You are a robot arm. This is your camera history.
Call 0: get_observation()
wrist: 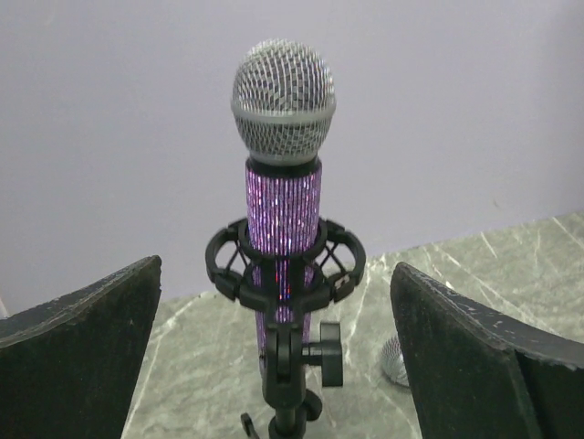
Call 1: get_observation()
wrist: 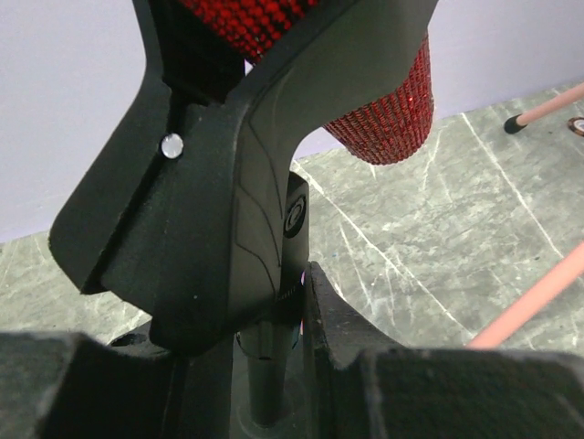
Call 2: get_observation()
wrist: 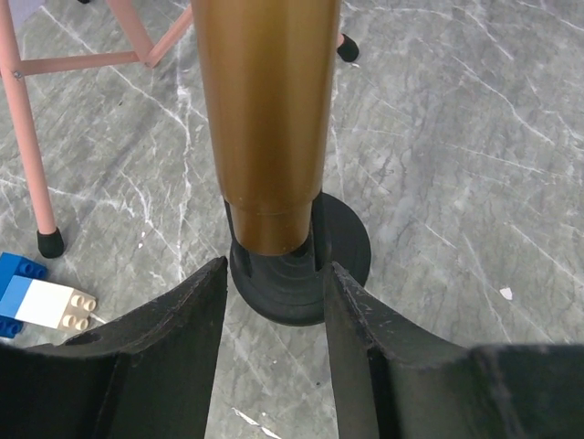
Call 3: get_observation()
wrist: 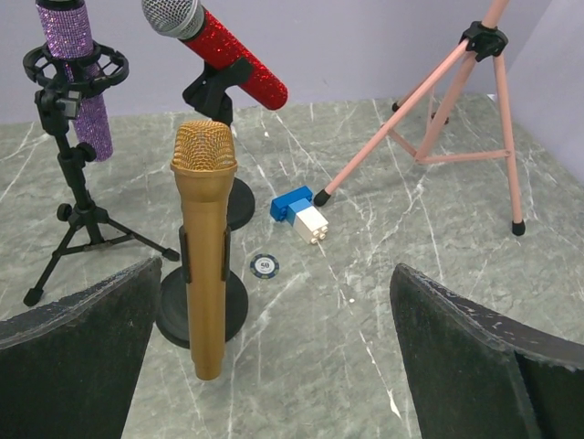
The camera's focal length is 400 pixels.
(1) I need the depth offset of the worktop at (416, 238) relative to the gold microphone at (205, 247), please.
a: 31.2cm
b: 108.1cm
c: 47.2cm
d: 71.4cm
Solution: a
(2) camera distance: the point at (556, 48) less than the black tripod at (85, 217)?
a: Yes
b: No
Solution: b
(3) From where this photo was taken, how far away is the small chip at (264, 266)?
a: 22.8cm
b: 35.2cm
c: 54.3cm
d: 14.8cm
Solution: c
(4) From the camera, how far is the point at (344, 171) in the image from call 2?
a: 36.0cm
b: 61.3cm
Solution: a
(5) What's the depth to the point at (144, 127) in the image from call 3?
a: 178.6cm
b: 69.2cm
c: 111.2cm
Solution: b
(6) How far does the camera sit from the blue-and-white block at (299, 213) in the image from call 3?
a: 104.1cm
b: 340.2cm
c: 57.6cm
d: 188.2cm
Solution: c
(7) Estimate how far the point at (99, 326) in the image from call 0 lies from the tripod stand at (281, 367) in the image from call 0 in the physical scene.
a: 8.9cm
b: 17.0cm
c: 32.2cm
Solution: a
